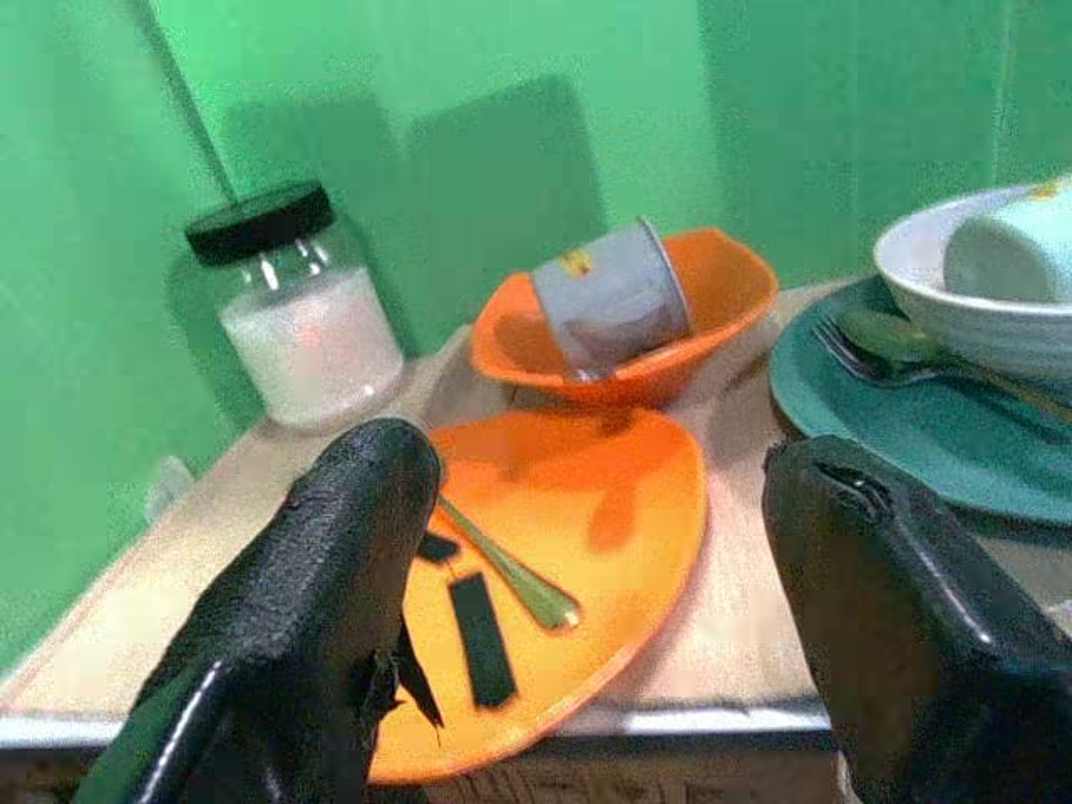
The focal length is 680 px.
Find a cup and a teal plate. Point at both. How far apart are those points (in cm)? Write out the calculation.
Cup: at (612, 300), depth ≈ 37.6 cm
Teal plate: at (992, 453), depth ≈ 28.0 cm
Offset across the image ≈ 16.7 cm
Depth offset = 37.6 - 28.0 = 9.6 cm
Distance = sqrt(offset across the image^2 + depth offset^2) = sqrt(16.7^2 + 9.6^2) = 19.3 cm
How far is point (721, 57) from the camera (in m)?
0.415
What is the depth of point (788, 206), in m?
0.449
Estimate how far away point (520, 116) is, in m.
0.452
